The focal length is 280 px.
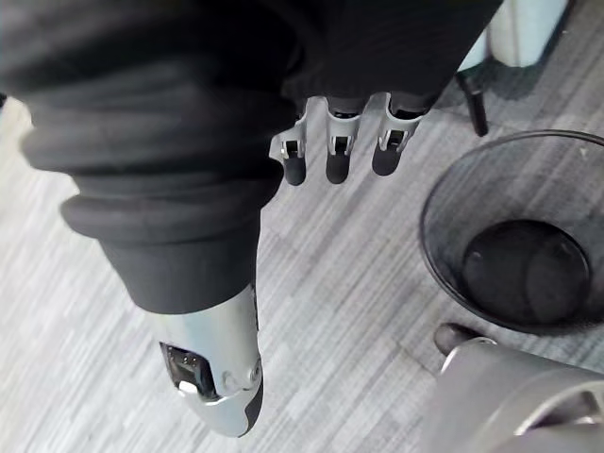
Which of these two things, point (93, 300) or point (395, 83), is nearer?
point (395, 83)

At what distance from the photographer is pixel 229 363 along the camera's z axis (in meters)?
0.074

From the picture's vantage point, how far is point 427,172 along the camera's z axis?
60.5 cm

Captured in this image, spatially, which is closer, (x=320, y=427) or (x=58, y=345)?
(x=320, y=427)

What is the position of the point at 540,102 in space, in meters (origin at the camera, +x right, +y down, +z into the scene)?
(0.473, -0.259, 0.538)

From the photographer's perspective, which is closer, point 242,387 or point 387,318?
point 242,387

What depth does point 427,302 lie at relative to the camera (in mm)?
550

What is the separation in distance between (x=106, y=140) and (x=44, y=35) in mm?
14

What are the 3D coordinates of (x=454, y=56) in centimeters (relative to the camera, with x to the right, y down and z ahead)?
(4.1, -4.7, 7.3)

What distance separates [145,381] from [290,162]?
0.950 metres

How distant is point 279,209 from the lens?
773 mm

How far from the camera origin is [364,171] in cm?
66.7

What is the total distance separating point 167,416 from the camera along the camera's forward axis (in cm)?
77.0

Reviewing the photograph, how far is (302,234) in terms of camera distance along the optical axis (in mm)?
715

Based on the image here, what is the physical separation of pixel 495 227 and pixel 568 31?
0.424m

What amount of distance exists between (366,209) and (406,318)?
248 mm

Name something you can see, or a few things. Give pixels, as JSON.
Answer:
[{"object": "small black mesh bin", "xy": [448, 199]}]

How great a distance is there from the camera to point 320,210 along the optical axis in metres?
0.704
